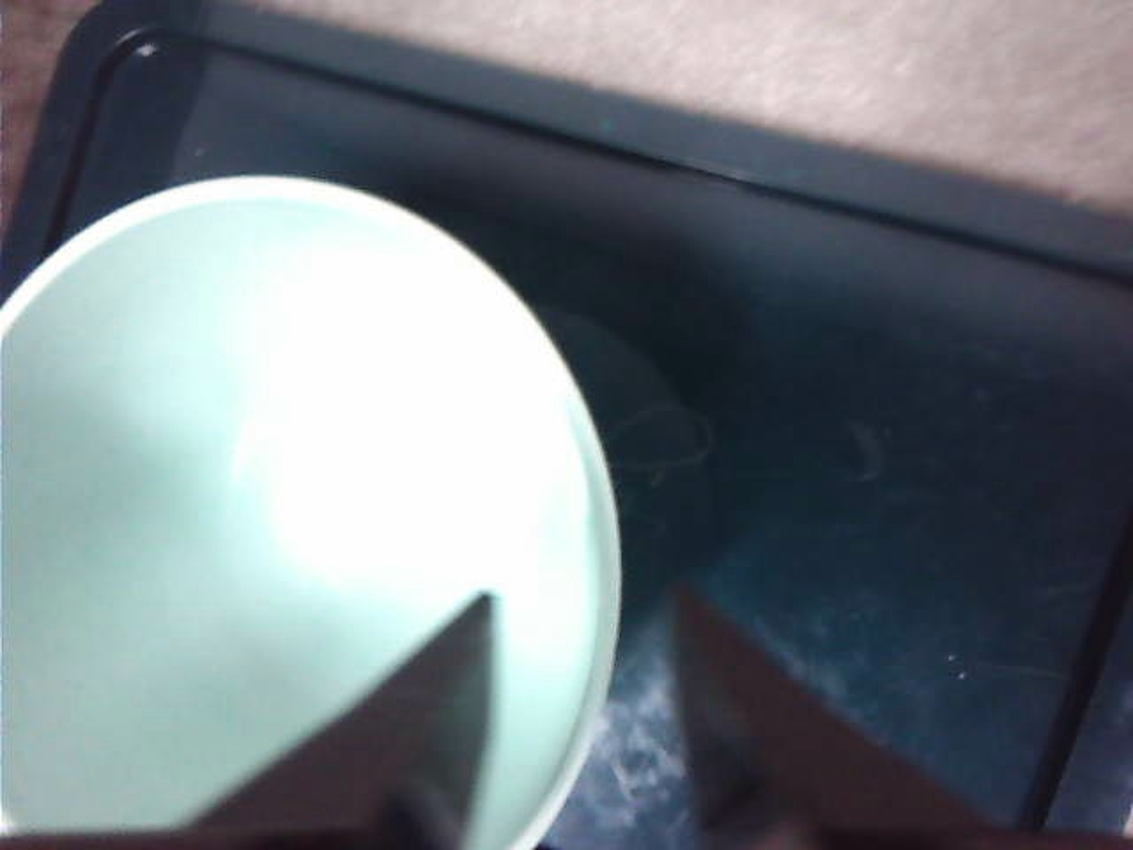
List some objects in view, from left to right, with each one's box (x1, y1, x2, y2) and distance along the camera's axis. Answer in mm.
pale green bowl: [0, 177, 620, 850]; 169 mm
dark blue tray: [0, 0, 1133, 850]; 152 mm

